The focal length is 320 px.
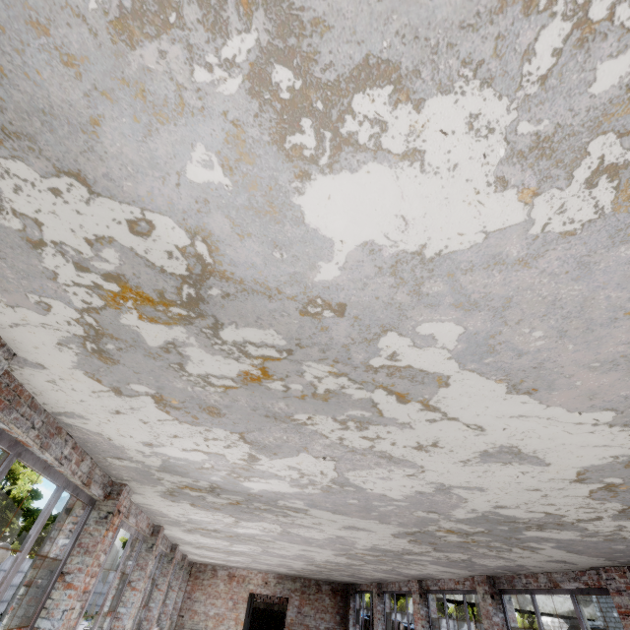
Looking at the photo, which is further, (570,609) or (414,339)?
(570,609)

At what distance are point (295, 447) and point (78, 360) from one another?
210 cm

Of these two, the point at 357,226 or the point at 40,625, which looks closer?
the point at 357,226

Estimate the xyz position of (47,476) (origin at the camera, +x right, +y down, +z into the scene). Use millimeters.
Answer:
(-3110, 1885, 3666)

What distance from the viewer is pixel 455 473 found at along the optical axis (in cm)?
339

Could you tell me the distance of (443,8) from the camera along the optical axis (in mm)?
831

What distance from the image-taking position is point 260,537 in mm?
8477

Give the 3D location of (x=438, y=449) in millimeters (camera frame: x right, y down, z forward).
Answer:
(1157, 1259, 2951)

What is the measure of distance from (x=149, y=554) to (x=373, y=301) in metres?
10.1

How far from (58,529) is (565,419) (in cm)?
667

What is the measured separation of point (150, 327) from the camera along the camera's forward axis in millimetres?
1995

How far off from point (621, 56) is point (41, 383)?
13.0ft

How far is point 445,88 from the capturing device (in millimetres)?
954

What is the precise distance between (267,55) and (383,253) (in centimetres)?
82

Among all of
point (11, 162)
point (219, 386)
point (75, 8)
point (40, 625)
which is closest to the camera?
point (75, 8)

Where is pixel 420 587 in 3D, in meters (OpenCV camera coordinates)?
(4.26, 10.96, 12.68)

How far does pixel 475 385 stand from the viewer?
211 cm

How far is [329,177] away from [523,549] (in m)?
8.06

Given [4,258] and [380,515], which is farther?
[380,515]

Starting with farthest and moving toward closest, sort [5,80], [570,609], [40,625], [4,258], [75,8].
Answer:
[570,609] → [40,625] → [4,258] → [5,80] → [75,8]

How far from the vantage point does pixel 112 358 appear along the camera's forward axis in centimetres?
233

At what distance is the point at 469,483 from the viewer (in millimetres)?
3578

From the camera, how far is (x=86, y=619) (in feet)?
99.1
